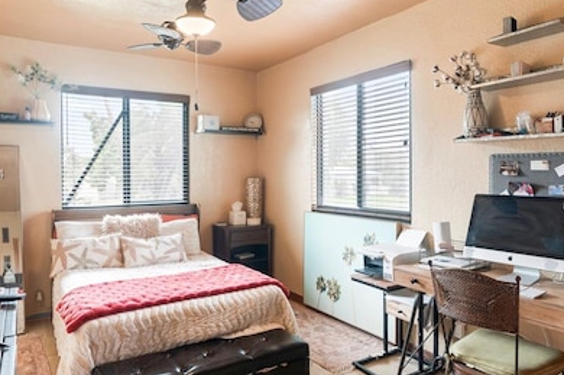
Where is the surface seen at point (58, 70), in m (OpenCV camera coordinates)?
(-2.19, -1.15, 4.21)

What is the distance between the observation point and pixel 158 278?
328 centimetres

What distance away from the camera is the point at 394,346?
348 cm

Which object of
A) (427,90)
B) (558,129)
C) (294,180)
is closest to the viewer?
(558,129)

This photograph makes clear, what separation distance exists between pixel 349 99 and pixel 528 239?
83.2 inches

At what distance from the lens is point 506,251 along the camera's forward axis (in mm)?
2535

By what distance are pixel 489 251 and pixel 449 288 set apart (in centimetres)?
56

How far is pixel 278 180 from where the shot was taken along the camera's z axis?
5.05m

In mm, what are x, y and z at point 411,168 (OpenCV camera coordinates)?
(1018, -151, 3411)

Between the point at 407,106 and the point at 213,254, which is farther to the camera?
the point at 213,254

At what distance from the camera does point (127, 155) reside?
183 inches

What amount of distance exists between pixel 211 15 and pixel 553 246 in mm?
2856

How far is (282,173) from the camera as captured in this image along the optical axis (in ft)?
16.3

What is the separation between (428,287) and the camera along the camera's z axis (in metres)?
2.58

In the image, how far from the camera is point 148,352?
102 inches

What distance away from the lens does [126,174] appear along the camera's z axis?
4642 mm

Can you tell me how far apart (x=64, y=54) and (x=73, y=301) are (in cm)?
264

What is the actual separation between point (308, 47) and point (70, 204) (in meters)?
2.88

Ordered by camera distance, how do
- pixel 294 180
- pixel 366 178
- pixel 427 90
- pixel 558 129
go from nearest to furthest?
pixel 558 129 → pixel 427 90 → pixel 366 178 → pixel 294 180

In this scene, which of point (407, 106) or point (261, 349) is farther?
point (407, 106)

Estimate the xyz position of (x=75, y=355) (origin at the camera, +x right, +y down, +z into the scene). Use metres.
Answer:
(-1.13, 0.92, 2.41)

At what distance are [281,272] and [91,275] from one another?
7.23 feet

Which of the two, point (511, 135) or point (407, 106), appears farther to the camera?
point (407, 106)
